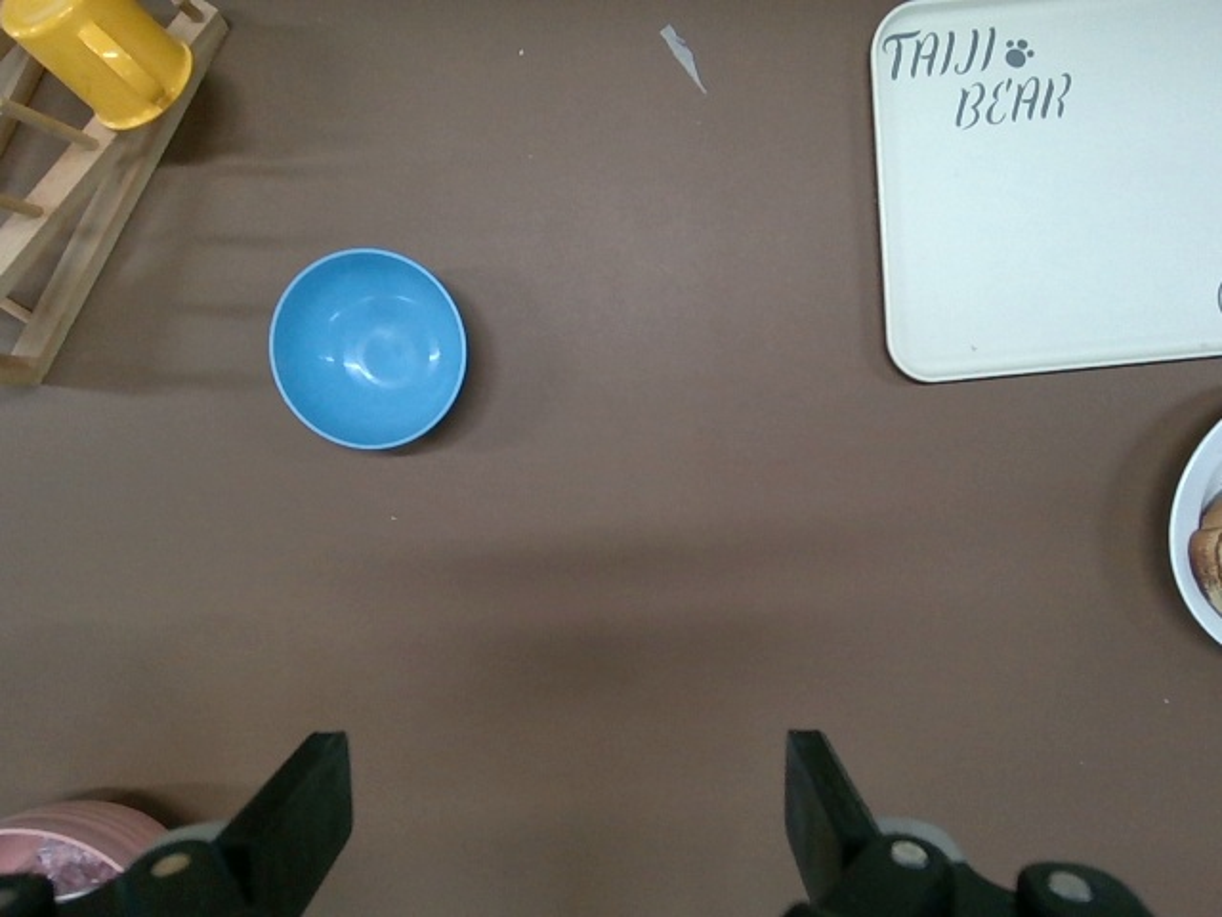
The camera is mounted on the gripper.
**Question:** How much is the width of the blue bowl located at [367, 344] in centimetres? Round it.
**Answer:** 13 centimeters

